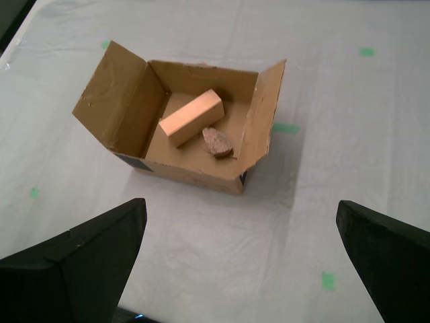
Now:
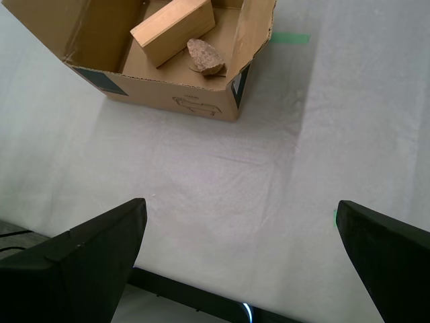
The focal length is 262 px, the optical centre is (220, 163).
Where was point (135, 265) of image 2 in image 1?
[154, 318]
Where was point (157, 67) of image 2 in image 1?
[177, 147]
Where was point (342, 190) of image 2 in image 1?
[328, 256]
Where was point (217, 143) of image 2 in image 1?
[225, 213]
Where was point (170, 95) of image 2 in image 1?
[190, 176]
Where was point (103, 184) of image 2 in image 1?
hidden
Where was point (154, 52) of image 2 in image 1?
[176, 138]
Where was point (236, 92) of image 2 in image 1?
[242, 176]
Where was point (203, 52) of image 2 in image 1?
[215, 139]
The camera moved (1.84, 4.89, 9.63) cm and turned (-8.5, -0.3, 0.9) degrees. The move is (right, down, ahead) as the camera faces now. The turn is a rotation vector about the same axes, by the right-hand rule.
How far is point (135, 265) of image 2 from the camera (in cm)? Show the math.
Same point in image 1: (154, 318)
Lens distortion: small
Without the rotation = (154, 318) rotated by (8.5, 0.3, -0.9) degrees = (162, 270)
Disparity in x = 162 − 135 = 27 px
Pixels from centre = 162 − 220 = -58 px
Depth = (focal length × move right − pixels from centre × move ahead) / disparity = (262 × 1.84 − (-58) × 9.63) / 27 = (482.08 − (-558.54)) / 27 = 1040.62 / 27 = 38.5 cm
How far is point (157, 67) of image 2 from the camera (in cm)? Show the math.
Same point in image 1: (177, 147)
Lens distortion: small
Without the rotation = (177, 147) rotated by (8.5, 0.3, -0.9) degrees = (177, 108)
Disparity in y = 108 − 67 = 41 px
Pixels from centre = 108 − 163 = -55 px
Depth = (focal length × move down − pixels from centre × move ahead) / disparity = (262 × 4.89 − (-55) × 9.63) / 41 = (1281.18 − (-529.65)) / 41 = 1810.83 / 41 = 44.2 cm
